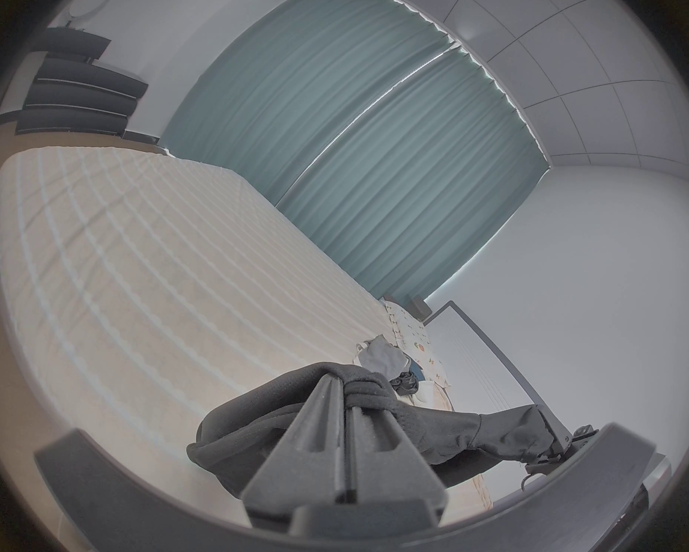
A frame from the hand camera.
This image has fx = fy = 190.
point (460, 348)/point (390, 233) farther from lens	Point (390, 233).
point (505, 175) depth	1.5 m.
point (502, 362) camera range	0.9 m.
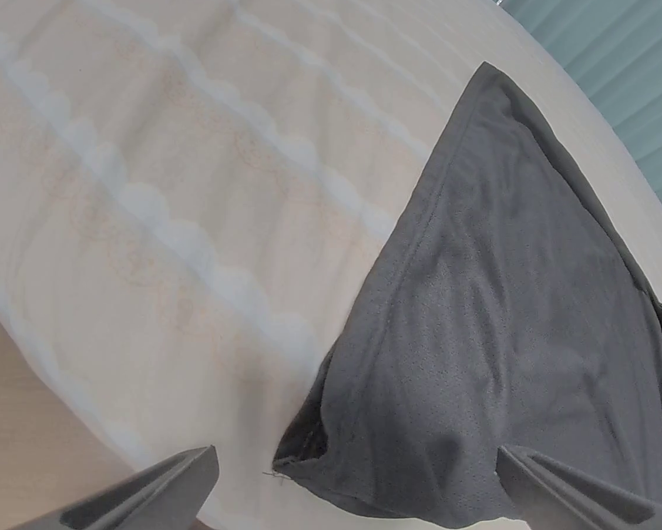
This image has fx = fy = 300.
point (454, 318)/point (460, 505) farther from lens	Point (454, 318).
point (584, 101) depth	0.7 m.
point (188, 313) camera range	0.1 m.
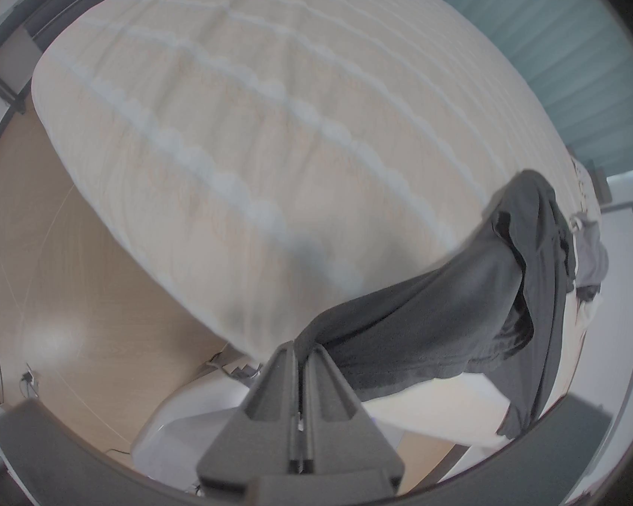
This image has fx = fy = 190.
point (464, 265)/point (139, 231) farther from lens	Point (464, 265).
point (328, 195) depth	0.1 m.
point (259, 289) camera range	0.1 m.
